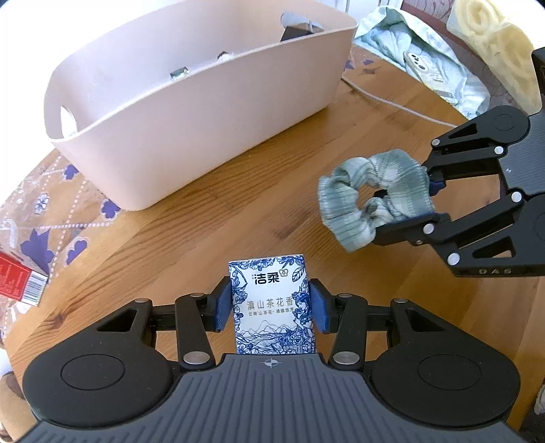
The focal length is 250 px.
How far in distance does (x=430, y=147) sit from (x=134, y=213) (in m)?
0.350

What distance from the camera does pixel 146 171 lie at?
17.0 cm

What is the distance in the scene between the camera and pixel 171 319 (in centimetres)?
9.2

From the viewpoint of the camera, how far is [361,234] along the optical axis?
16.0 centimetres

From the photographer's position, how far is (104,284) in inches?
7.41

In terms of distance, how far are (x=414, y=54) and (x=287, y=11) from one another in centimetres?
37.0

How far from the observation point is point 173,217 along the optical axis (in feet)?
0.713

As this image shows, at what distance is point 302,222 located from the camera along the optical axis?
217 mm

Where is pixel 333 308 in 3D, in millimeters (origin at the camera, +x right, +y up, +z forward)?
(28, -37, 104)

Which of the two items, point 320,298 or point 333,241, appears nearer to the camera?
point 320,298

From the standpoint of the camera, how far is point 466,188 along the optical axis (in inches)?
9.44

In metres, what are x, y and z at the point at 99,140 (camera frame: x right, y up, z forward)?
(-0.100, 0.049, 0.118)

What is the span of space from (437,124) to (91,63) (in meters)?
0.465

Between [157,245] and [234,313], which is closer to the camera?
[234,313]

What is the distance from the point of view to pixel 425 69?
1.298 feet

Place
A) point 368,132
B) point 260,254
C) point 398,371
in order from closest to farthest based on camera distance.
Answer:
point 398,371
point 260,254
point 368,132

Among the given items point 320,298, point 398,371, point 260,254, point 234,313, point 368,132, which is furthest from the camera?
point 368,132

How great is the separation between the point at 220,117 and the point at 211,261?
11.4 cm

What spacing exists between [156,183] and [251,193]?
85 millimetres

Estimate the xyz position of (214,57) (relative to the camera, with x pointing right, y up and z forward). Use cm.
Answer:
(-7.9, 24.0, 30.0)

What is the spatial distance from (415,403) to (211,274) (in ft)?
0.583

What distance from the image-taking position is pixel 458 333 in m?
0.059
